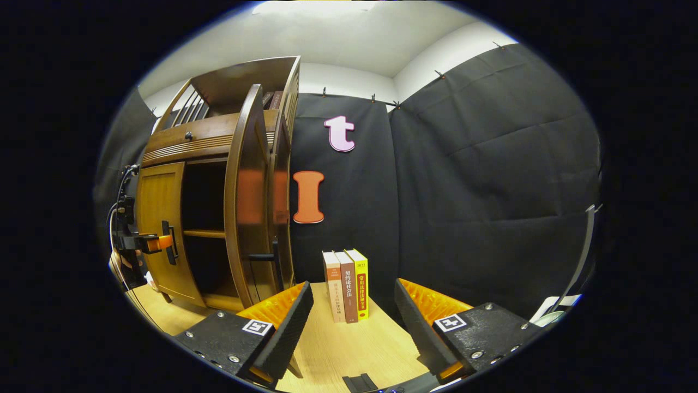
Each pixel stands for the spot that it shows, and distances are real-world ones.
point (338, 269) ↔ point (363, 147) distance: 94.3 cm
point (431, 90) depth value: 88.7 cm
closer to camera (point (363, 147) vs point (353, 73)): point (363, 147)
